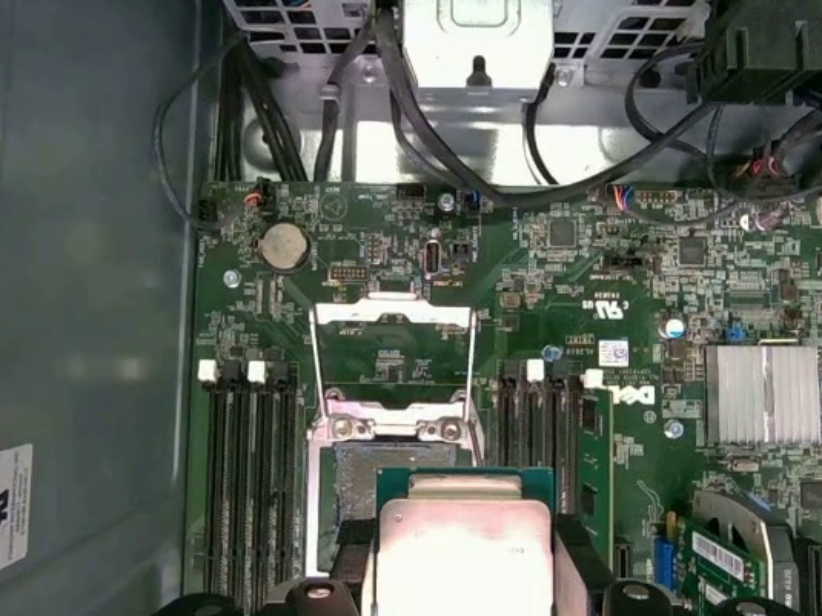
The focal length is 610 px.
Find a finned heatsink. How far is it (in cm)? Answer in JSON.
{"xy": [765, 394], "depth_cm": 25.5}
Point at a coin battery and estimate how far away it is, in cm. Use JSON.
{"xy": [281, 241], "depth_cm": 26.6}
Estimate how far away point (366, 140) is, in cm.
29.0
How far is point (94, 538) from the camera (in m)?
0.20
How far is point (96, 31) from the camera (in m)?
0.19
